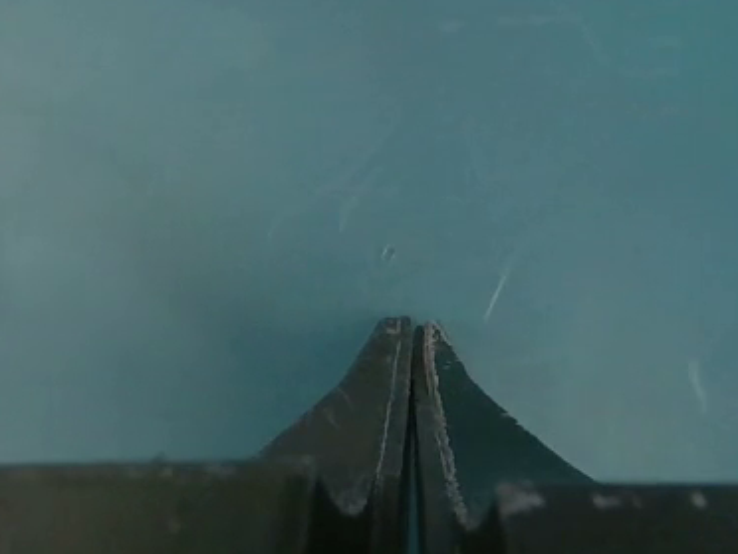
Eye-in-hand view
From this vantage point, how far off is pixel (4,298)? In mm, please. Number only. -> 142
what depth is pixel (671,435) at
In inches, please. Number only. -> 6.1
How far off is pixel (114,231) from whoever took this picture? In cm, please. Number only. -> 14.6
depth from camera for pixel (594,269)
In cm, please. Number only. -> 15.7
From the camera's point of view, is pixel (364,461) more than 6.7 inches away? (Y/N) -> N
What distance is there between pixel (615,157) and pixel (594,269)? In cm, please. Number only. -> 2.4
